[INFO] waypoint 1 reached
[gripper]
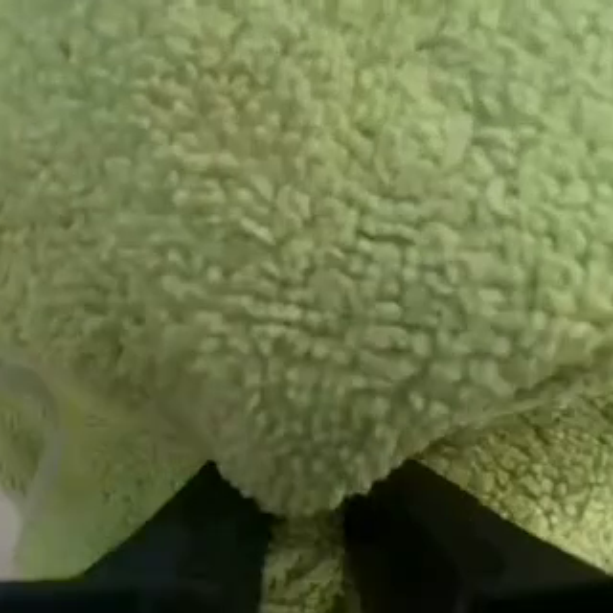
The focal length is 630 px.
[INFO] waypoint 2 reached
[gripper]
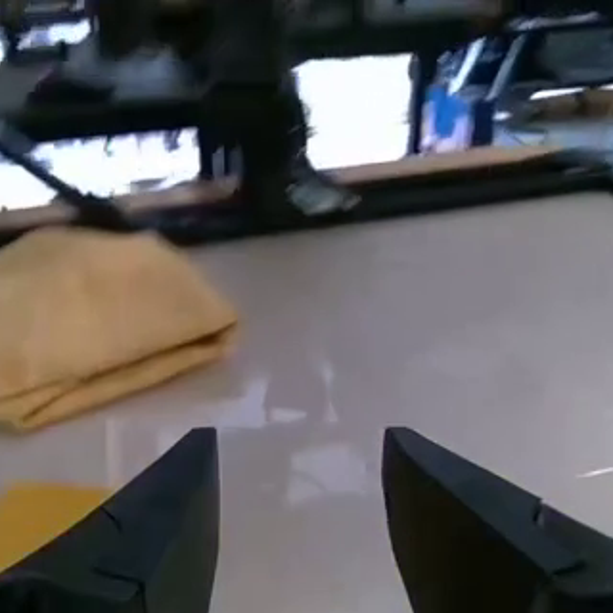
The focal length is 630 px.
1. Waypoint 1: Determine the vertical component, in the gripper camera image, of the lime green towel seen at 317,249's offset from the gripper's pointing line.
4.0 centimetres up
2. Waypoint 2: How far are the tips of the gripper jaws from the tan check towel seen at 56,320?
37.7 centimetres
